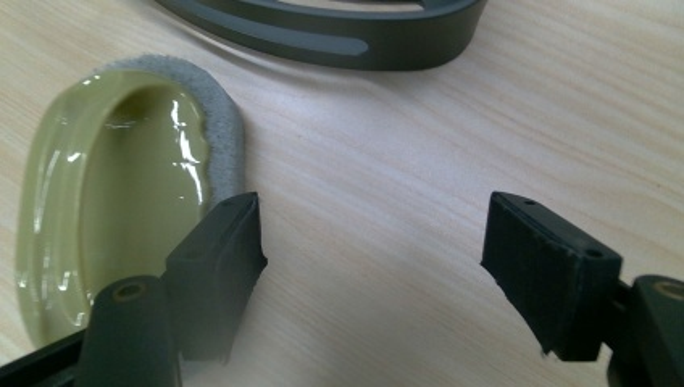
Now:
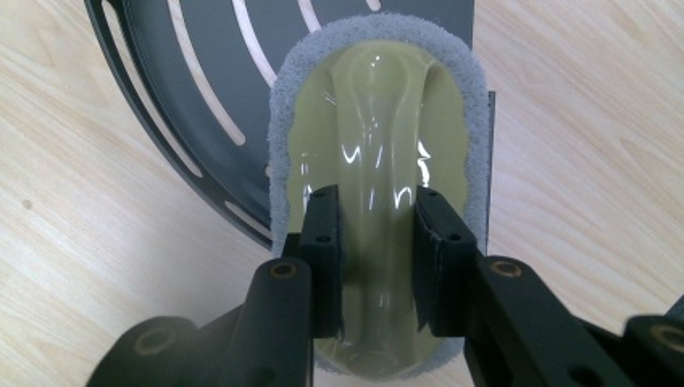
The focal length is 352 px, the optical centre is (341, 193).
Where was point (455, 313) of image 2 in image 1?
on the gripper
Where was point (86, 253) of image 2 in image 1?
out of view
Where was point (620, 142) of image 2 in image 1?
out of view
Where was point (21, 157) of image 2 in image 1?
out of view
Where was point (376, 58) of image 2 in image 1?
moved
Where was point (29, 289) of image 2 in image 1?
out of view
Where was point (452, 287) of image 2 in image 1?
on the gripper
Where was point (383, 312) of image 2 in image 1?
moved
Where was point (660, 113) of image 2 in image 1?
out of view
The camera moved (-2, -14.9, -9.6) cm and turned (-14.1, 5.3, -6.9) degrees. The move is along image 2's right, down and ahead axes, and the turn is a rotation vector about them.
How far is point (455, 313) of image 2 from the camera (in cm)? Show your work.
Match in image 1: it moves with the camera, so can't triangulate
Depth ~ 8.0 cm
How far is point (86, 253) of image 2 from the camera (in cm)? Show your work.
Match in image 1: out of view, so can't triangulate
Depth ~ 23.8 cm
